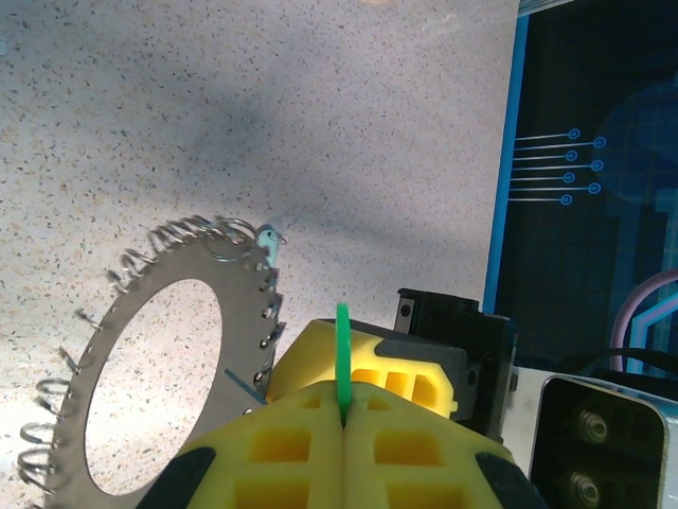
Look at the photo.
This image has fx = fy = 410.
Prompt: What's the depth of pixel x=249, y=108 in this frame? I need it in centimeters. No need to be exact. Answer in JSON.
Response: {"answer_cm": 34}

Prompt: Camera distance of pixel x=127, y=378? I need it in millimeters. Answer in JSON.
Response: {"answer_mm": 288}

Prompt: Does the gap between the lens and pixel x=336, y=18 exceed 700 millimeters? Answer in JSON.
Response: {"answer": false}

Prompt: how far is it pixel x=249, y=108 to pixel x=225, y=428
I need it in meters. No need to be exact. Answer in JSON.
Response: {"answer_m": 0.31}

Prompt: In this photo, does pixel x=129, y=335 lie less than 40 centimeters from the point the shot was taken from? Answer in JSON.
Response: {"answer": true}

